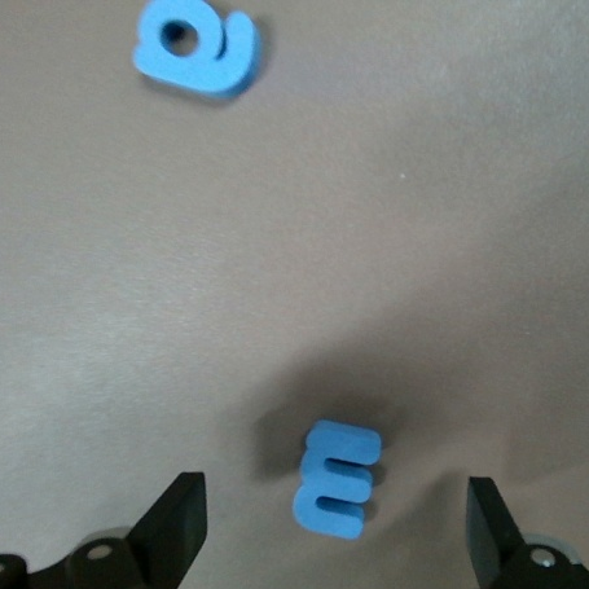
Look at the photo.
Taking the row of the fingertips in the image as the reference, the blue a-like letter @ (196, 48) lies above it.
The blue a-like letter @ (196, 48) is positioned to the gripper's left.
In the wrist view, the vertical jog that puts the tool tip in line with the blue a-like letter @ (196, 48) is 0.142 m up.
